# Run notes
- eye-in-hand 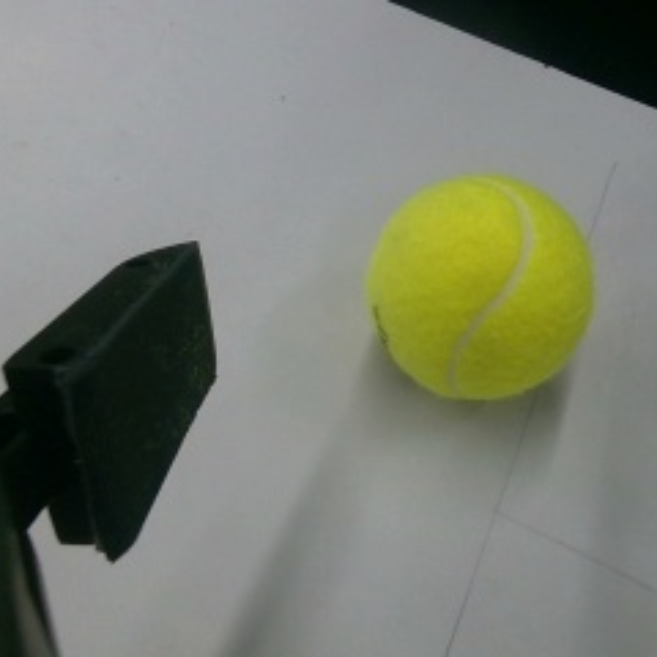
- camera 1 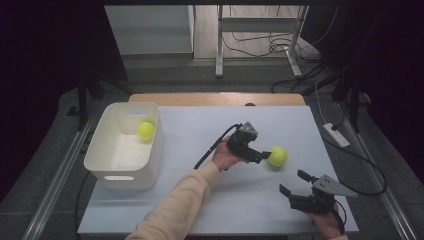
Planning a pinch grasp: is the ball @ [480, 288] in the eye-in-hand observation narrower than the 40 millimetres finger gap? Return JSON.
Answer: {"estimate": false}
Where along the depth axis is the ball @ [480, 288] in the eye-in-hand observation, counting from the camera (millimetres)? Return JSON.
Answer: {"estimate_mm": 148}
